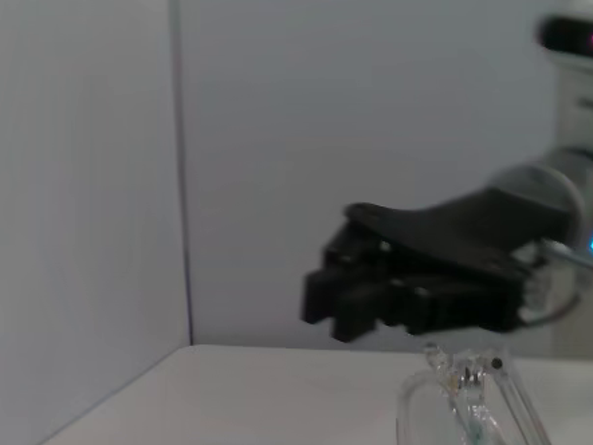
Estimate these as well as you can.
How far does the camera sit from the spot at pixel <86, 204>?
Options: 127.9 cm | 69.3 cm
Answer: 69.3 cm
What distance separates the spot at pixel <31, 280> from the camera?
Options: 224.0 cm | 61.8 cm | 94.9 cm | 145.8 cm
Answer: 61.8 cm
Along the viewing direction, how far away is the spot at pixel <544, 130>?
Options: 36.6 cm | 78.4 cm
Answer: 78.4 cm
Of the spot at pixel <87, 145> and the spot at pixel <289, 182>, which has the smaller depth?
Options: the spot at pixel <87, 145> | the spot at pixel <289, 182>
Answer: the spot at pixel <87, 145>
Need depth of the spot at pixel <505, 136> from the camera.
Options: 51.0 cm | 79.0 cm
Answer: 79.0 cm
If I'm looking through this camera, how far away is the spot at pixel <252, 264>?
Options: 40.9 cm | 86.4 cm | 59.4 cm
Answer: 86.4 cm
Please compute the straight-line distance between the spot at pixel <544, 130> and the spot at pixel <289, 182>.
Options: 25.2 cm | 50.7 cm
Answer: 25.2 cm
